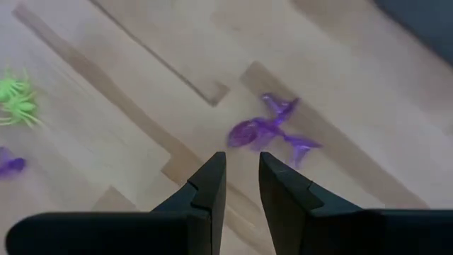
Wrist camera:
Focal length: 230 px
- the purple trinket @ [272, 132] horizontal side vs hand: Right
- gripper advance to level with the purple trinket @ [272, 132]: 4.7 cm
